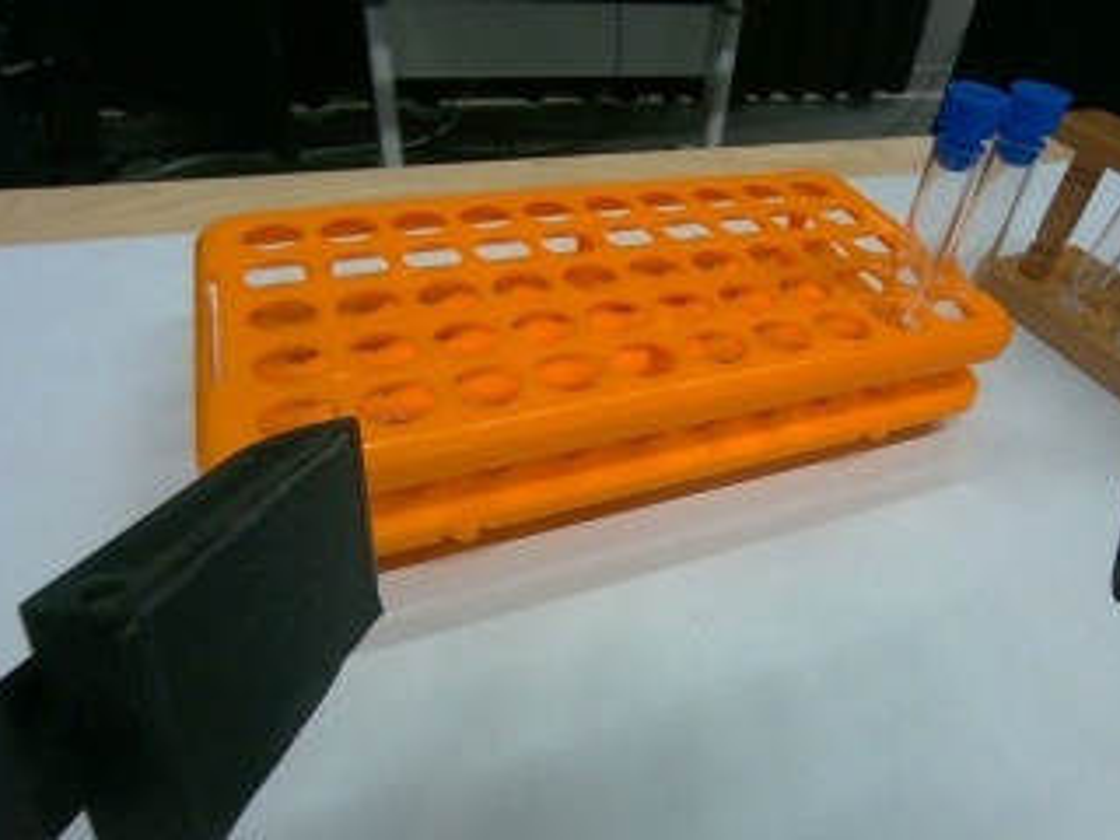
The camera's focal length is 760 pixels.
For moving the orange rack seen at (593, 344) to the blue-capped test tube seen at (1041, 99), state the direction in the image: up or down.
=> Up
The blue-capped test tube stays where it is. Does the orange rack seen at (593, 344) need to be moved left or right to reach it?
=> Right
